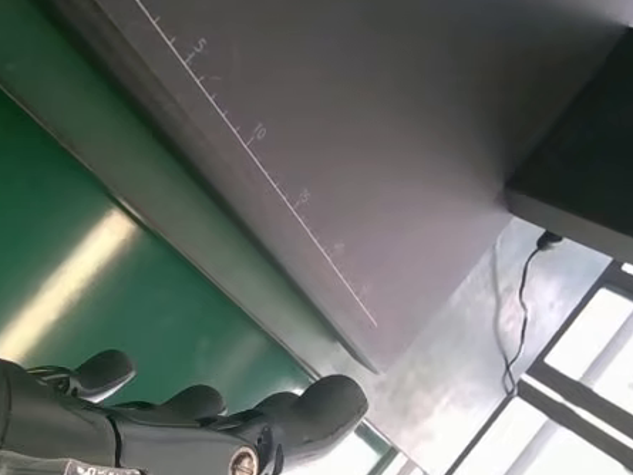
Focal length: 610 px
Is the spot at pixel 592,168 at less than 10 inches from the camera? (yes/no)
no

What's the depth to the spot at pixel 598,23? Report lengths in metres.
0.430 metres

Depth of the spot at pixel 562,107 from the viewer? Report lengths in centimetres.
44.8 centimetres

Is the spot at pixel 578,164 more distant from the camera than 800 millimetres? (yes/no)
no

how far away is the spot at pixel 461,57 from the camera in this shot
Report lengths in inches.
13.3 inches

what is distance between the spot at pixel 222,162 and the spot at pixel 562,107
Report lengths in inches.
11.2 inches

